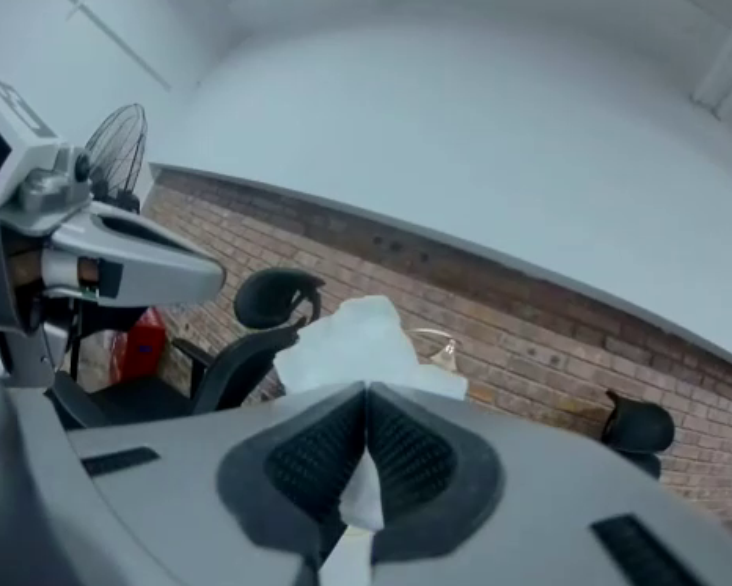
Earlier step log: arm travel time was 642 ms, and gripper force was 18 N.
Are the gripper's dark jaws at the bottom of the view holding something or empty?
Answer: holding something white
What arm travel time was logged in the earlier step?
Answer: 642 ms
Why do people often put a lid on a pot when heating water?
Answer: A lid traps heat, so the water boils sooner.
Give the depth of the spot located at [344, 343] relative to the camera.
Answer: 13.6 cm
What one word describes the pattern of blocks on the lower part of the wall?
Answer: brick
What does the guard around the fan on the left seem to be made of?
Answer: thin metal wire
